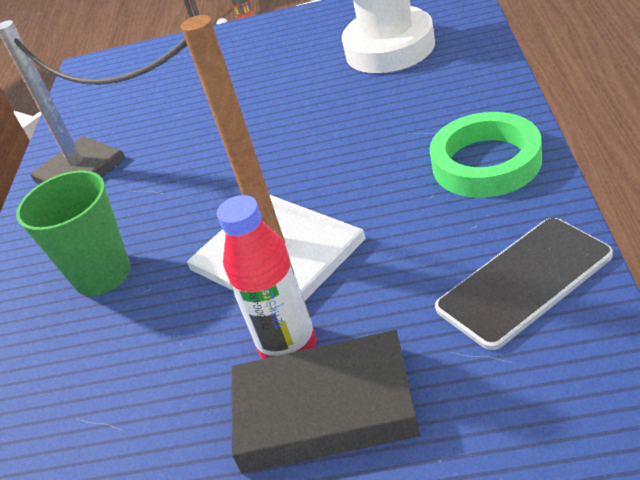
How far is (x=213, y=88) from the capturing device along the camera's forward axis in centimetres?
62.7

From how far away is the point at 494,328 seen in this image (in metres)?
0.626

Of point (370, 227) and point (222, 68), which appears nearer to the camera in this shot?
point (222, 68)

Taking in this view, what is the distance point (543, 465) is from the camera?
21.27 inches

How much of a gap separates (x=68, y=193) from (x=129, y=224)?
91 mm

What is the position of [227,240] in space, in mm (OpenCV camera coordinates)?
(-68, 0, 585)

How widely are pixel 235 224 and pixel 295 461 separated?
0.584 feet

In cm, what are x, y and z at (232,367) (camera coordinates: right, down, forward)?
(-6.9, 10.1, 63.4)

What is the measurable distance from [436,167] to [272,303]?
253mm

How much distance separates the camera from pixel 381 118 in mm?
894

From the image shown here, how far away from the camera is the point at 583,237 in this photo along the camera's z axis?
0.678 metres

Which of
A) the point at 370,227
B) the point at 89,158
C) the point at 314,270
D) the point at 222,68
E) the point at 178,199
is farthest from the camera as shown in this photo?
the point at 89,158

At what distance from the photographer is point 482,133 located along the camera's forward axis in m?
0.817

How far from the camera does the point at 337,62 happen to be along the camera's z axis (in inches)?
39.76

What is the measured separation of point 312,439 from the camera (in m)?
0.568

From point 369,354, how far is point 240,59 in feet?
1.918

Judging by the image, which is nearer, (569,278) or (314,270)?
(569,278)
